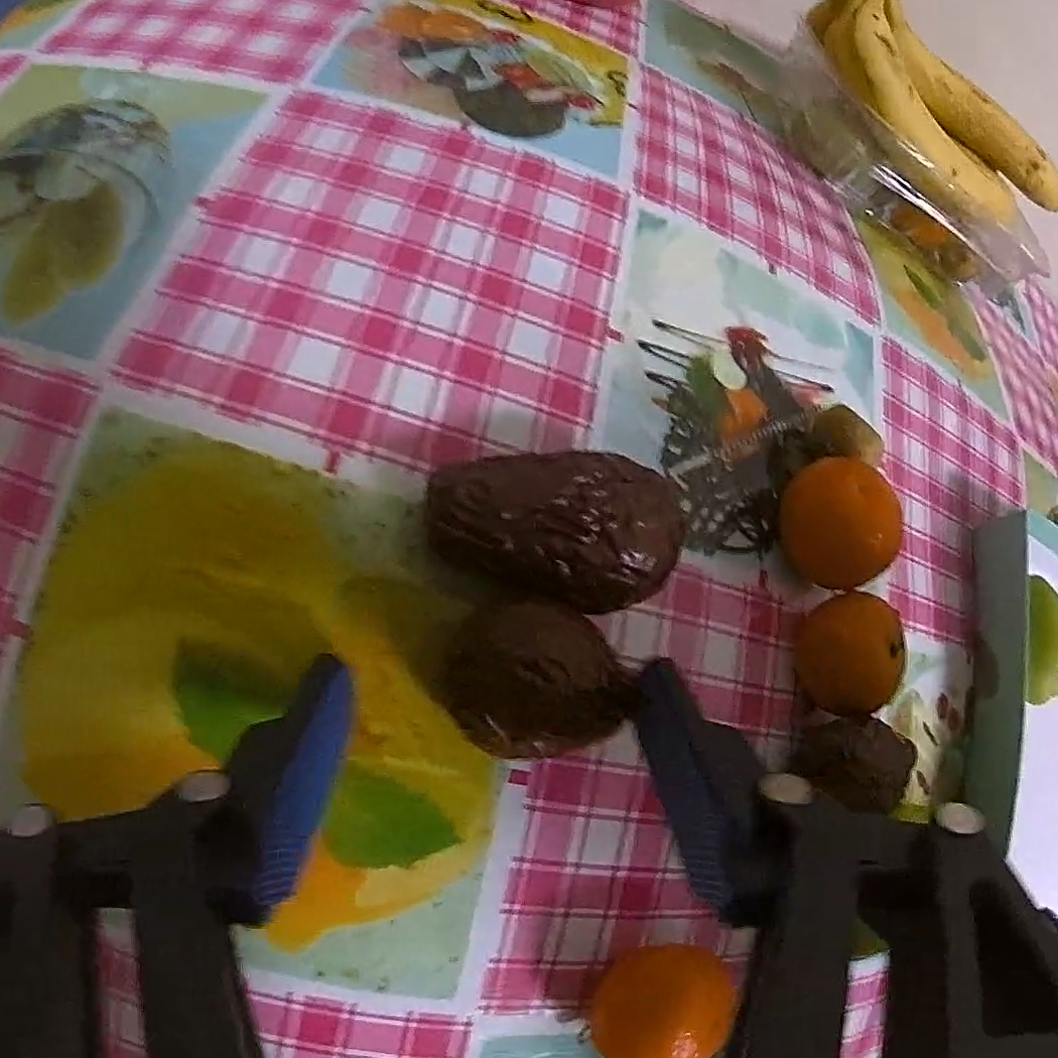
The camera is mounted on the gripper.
The dark brown fruit seen at (536, 677) less wide than 2 cm? (Y/N)
N

Please estimate how far the dark brown fruit seen at (536, 677) lies from the orange seen at (664, 1013). (Unit: centimeters)
8.5 cm

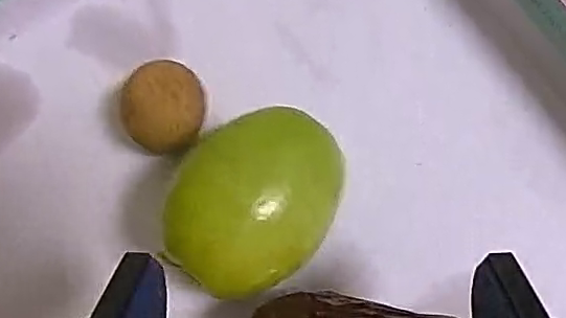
The small tan fruit seen at (163, 106) less wide than 1.5 cm? (Y/N)
N

Please estimate how far the tray seen at (526, 81) lies from the large green fruit seen at (255, 200). (Unit: centimeters)
9.4 cm

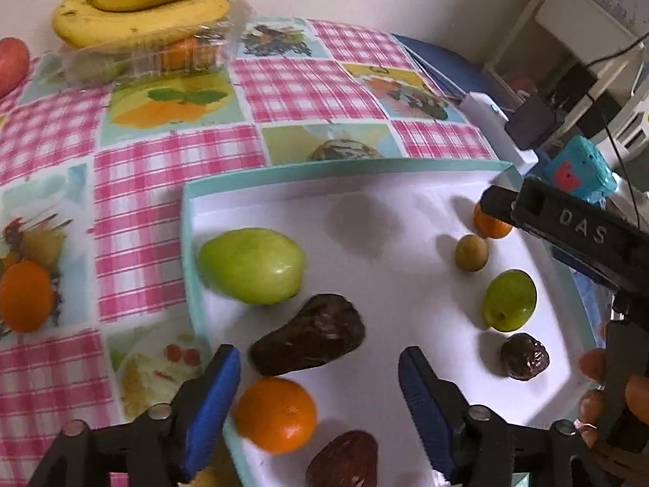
Please estimate how far the chequered tabletop seen at (148, 173) lies from the white tray seen at (260, 204). (Unit: centimeters)
8.2 cm

